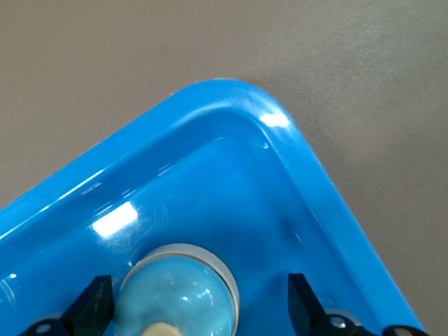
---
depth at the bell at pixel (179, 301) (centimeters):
13.1
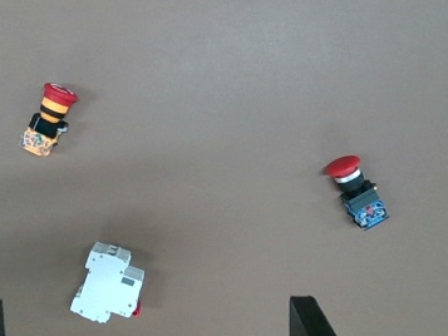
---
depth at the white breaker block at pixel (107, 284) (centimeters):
53.5
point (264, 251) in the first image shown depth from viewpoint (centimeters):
16.2
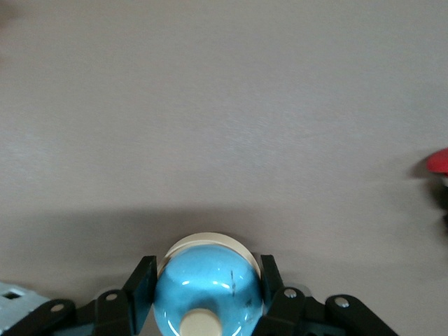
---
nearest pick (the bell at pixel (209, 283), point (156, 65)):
bell at pixel (209, 283)
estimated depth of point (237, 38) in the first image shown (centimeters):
16.3
